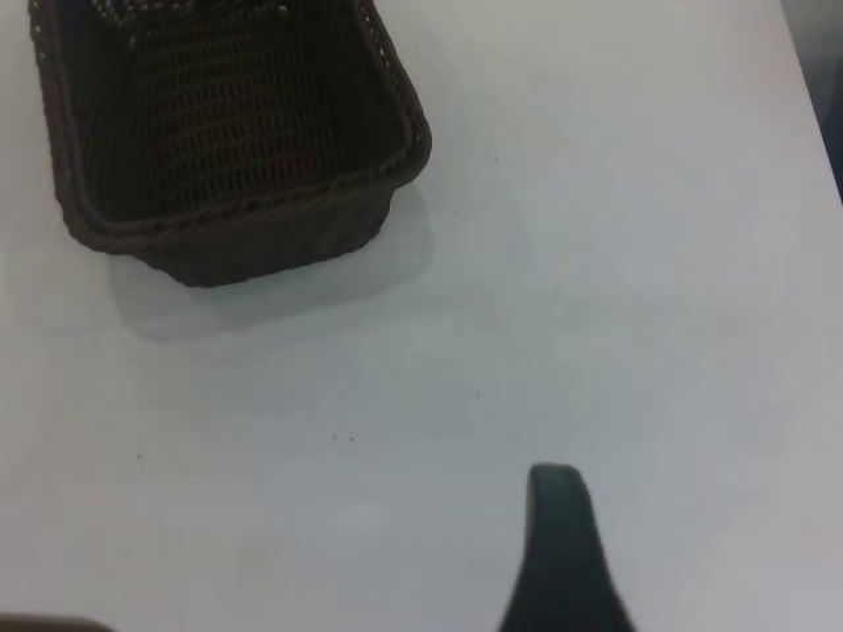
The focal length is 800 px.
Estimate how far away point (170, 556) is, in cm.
42.2
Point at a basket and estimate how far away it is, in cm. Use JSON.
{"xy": [235, 138], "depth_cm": 56.6}
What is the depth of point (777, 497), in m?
0.45
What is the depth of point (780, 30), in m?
0.65
